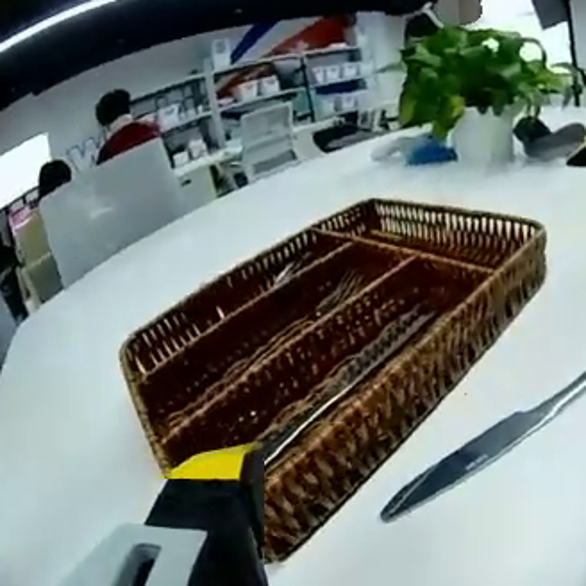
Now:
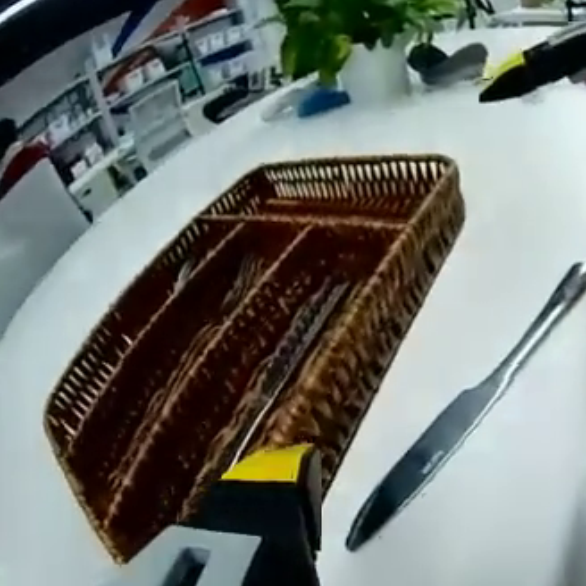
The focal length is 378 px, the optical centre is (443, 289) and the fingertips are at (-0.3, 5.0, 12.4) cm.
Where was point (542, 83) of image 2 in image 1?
out of view
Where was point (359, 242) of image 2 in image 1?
[452, 280]
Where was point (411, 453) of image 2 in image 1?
[459, 452]
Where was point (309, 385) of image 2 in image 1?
[385, 381]
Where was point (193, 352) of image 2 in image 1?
[284, 337]
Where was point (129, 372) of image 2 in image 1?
[216, 338]
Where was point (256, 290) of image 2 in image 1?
[355, 298]
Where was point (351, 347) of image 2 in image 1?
[432, 353]
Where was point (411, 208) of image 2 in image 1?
[501, 260]
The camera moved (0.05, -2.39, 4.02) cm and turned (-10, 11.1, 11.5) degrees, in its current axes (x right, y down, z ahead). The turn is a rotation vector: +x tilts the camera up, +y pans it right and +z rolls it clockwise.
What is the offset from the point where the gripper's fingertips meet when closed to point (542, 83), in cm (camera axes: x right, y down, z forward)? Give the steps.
In image 1: out of view, so can't triangulate
Depth by eye ≈ 24.0 cm
Right of the camera ≈ 7.2 cm
Down from the camera ≈ -15.1 cm
Offset = (right, down, depth) − fingertips = (7.2, -15.1, 24.0) − (-0.3, 5.0, 12.4) = (7.5, -20.1, 11.6) cm
Between the fingers? no
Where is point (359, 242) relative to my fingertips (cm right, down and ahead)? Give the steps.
In image 1: (452, 280)
Lens distortion: too large to triangulate
Depth by eye ≈ 25.7 cm
Right of the camera = (x − centre x) × depth ÷ focal length = (359 − 443) × 25.7 ÷ 378 = -5.7 cm
Down from the camera = (y − centre y) × depth ÷ focal length = (242 − 289) × 25.7 ÷ 378 = -3.2 cm
Offset = (right, down, depth) − fingertips = (-5.7, -3.2, 25.7) − (-0.3, 5.0, 12.4) = (-5.4, -8.2, 13.3) cm
Between the fingers? no
